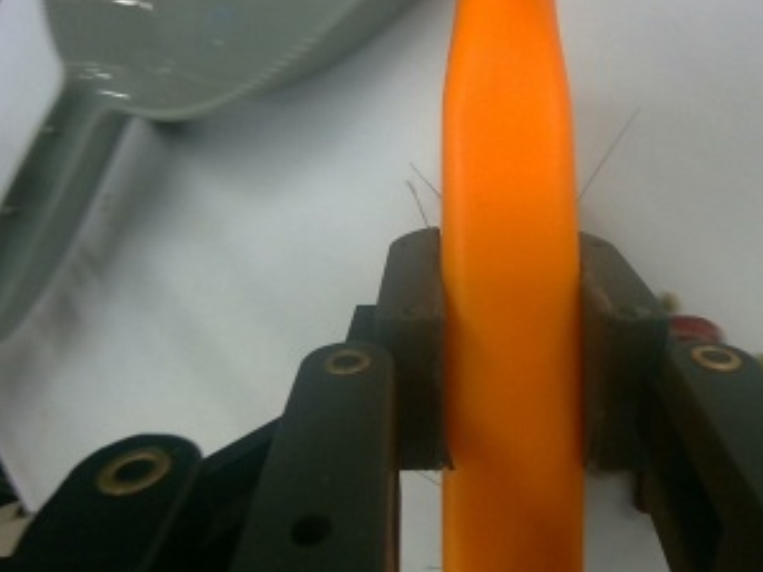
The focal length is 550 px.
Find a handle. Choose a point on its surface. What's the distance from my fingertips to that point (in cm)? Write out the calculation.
Where the fingertips would meet: pixel (500, 324), depth ≈ 11.2 cm
Handle: pixel (36, 224), depth ≈ 18.5 cm
Ahead = object depth - fingertip depth = 18.5 - 11.2 = 7.3 cm
Right of the fingertips ≈ -15.1 cm
Down from the fingertips ≈ -2.8 cm
Straight-line distance = √(ahead² + right² + down²) = √(7.3² + (-15.1)² + (-2.8)²) = 17.0 cm
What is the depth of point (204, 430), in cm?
19.2
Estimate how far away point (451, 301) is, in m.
0.072
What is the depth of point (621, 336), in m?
0.065
